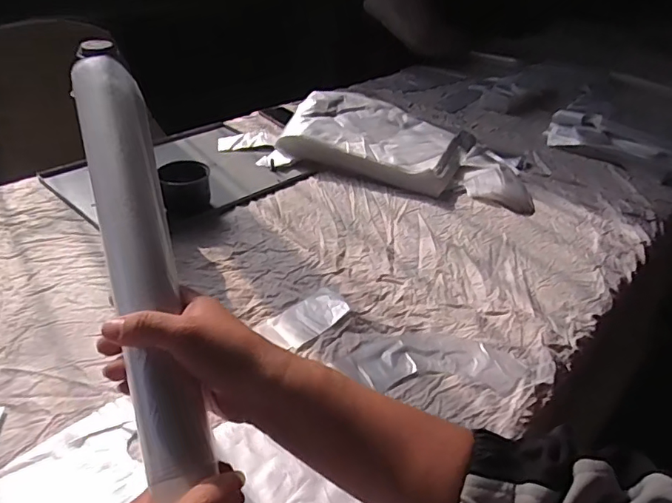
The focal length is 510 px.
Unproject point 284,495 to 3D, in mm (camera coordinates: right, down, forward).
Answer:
(-49, 231, 480)

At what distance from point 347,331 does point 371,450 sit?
0.382m

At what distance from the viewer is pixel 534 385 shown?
0.607 metres

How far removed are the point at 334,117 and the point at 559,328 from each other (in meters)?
0.647

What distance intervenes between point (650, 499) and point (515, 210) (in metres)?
0.740

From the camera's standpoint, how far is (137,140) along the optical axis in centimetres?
37.9

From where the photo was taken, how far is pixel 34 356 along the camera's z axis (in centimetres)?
60.5

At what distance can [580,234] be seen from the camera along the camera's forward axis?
2.919 feet

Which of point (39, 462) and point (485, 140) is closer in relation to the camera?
point (39, 462)

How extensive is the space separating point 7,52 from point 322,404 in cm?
145.2

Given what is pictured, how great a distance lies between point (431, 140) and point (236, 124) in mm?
490

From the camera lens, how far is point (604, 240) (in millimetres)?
871

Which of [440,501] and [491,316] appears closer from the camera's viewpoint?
[440,501]

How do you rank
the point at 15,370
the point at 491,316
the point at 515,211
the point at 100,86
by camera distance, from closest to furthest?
the point at 100,86 < the point at 15,370 < the point at 491,316 < the point at 515,211

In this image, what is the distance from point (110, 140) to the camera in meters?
0.368

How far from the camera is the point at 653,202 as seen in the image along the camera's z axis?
1005 mm

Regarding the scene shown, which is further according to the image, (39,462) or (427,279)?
(427,279)

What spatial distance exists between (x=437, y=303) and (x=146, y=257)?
1.582 feet

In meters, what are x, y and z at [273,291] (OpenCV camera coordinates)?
(-0.090, 0.057, 0.729)

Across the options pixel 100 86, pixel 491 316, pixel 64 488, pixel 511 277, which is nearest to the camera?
pixel 100 86

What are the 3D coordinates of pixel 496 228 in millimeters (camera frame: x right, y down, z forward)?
(284, -41, 893)

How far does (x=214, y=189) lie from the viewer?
94.3 centimetres

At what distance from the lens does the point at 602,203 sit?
98.1 centimetres
